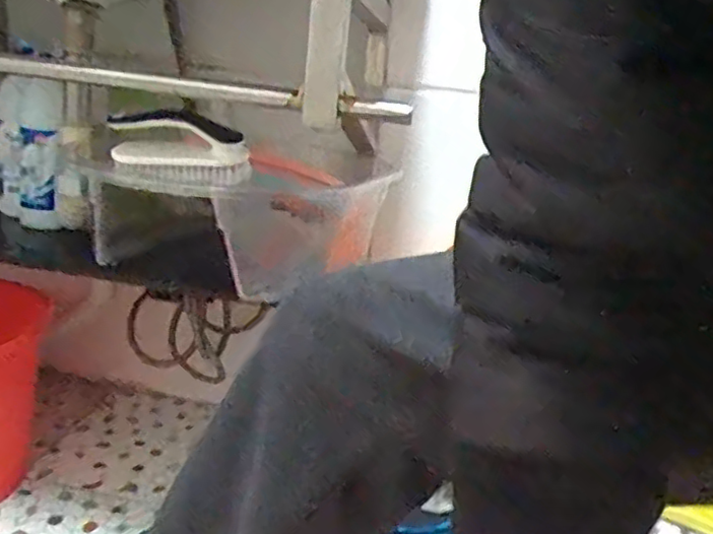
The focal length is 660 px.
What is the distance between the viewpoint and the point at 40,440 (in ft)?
3.370

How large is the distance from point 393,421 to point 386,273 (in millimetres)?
96

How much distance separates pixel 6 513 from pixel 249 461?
1.850 ft

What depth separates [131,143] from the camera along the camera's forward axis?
24.69 inches

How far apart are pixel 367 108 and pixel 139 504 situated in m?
0.667

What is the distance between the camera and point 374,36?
2.994ft

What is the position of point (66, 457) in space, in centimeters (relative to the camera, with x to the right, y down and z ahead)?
(-44.1, 28.9, 100.6)

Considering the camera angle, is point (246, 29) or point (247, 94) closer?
point (247, 94)

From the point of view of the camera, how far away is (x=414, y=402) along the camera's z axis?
42.0 centimetres

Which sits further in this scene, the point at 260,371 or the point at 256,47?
the point at 256,47

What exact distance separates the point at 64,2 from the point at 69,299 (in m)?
0.461

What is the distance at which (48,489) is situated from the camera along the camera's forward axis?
0.918 meters

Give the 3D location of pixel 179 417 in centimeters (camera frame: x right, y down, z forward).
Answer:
(-30.0, 25.6, 112.2)

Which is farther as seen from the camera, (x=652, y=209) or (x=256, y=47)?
(x=256, y=47)

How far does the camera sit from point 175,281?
2.768 ft

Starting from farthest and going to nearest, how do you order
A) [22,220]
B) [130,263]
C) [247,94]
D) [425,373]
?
[22,220], [130,263], [247,94], [425,373]

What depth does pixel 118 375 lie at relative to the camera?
1.161 m

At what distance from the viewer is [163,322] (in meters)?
1.034

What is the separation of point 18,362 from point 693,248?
3.426 ft

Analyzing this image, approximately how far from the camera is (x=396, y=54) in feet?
3.157

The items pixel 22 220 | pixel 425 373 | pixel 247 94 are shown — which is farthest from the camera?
pixel 22 220

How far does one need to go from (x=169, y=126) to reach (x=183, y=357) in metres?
0.506

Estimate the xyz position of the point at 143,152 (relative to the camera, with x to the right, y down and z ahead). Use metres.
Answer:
(-0.202, -0.109, 0.629)
